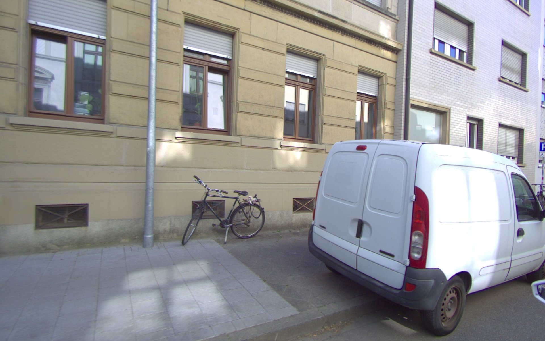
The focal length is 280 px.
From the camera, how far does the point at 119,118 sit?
4.64 m

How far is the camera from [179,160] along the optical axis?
5173mm

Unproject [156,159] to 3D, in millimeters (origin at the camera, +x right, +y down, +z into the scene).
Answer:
(-2090, -220, 4962)

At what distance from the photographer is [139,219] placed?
15.6 ft

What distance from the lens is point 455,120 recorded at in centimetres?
943

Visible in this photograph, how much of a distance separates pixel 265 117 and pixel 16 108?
160 inches

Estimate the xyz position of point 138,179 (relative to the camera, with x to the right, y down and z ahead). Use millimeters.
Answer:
(-2333, 111, 4799)

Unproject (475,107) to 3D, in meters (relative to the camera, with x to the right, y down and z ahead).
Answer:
(7.30, -2.27, 10.14)

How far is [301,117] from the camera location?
11861mm

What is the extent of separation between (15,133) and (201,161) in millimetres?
2708

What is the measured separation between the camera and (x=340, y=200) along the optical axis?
3.10m

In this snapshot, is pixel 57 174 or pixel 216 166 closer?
pixel 57 174

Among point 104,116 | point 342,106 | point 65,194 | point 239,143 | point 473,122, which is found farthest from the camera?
point 473,122

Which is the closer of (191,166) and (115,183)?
(115,183)

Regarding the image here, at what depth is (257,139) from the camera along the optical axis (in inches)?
236

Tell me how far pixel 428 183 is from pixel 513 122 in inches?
508

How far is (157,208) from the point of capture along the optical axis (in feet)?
16.0

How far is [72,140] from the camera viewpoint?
4.36m

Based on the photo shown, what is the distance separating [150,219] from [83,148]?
1498mm

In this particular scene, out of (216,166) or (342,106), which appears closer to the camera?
(216,166)

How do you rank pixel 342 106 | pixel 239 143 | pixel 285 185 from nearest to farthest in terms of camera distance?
pixel 239 143, pixel 285 185, pixel 342 106

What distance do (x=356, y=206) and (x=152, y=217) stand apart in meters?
3.53

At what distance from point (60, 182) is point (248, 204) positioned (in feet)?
9.84
